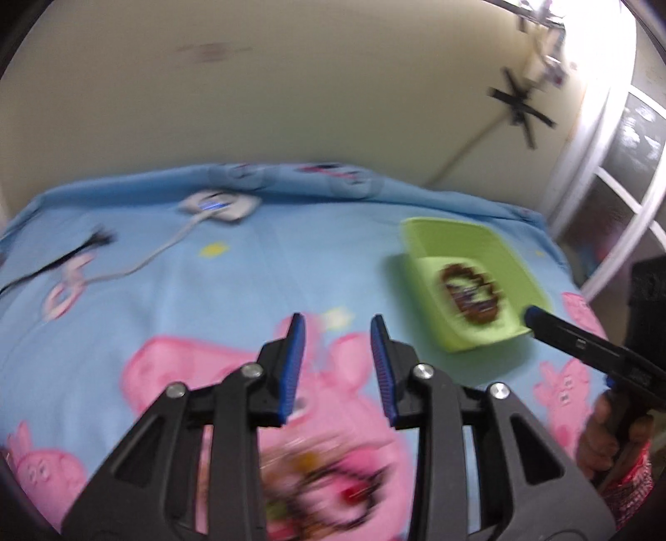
Is the camera more than 10 centimeters away from the spot at pixel (152, 295)? Format: JSON
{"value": true}
At what distance from the camera does the spot at pixel (426, 256) appear in cm? Format: JSON
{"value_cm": 32.2}
Tell me how far into the scene the spot at pixel (292, 251) sits, measured from the camera. (in cm) Format: JSON
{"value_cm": 28.6}
How far from the camera would you say the spot at pixel (200, 75) is in cm? Format: JSON
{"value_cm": 21.8}
What distance separates the spot at pixel (386, 470) from the camera in cm? Format: JSON
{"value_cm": 14.3}
